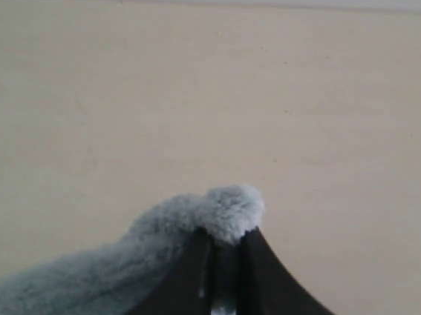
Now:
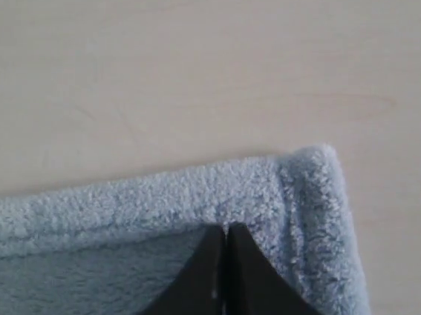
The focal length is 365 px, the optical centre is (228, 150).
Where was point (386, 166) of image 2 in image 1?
[225, 144]
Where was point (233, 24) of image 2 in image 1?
[154, 68]
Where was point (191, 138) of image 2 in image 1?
[126, 123]
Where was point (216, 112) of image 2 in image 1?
[141, 112]
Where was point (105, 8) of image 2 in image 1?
[74, 47]
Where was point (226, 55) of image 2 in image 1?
[149, 84]
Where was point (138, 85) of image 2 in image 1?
[95, 93]
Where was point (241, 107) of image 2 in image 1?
[155, 111]
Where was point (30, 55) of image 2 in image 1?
[20, 68]
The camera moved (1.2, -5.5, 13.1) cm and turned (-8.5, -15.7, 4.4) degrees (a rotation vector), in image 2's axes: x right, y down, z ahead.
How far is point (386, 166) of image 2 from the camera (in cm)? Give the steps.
In image 1: (225, 144)
Lens distortion: small
Corrected for the turn = (225, 144) rotated by (8.5, 15.7, -4.4) degrees = (325, 84)
Parallax in y = 84 - 166 = -82 px
Pixels from centre = 84 - 150 = -66 px
Depth = (focal length · move down - pixels from centre · move ahead) / parallax = (365 · (-5.5) - (-66) · 13.1) / (-82) = (-2007.5 - (-864.6)) / (-82) = -1142.9 / (-82) = 13.9 cm
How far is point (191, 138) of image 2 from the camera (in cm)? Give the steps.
In image 1: (126, 123)
Lens distortion: small
Corrected for the turn = (126, 123) rotated by (8.5, 15.7, -4.4) degrees = (224, 73)
Parallax in y = 73 - 138 = -65 px
Pixels from centre = 73 - 150 = -77 px
Depth = (focal length · move down - pixels from centre · move ahead) / parallax = (365 · (-5.5) - (-77) · 13.1) / (-65) = (-2007.5 - (-1008.7)) / (-65) = -998.8 / (-65) = 15.4 cm
